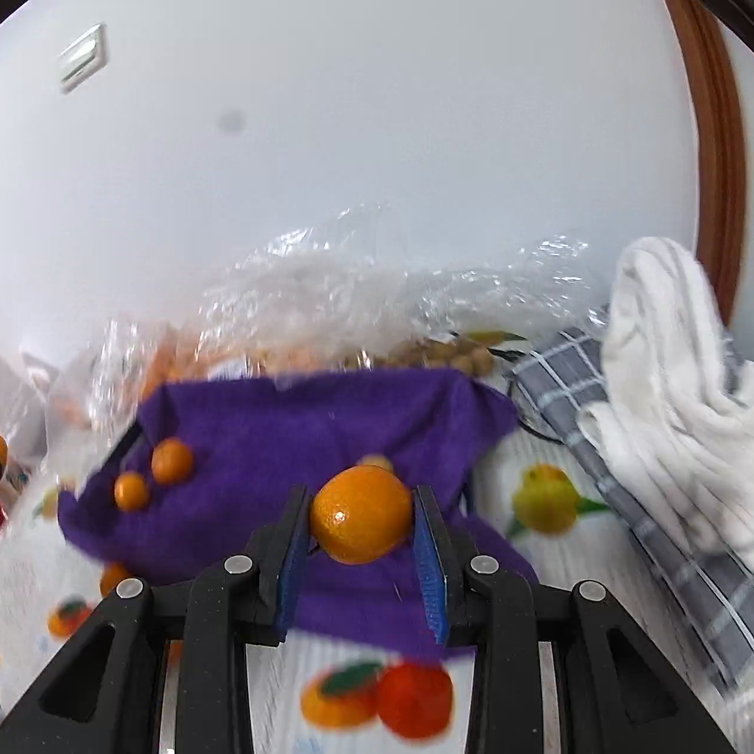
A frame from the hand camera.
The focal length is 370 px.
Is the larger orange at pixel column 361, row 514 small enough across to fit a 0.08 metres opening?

Yes

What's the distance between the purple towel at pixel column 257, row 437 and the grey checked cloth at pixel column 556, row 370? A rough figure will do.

Approximately 0.27 metres

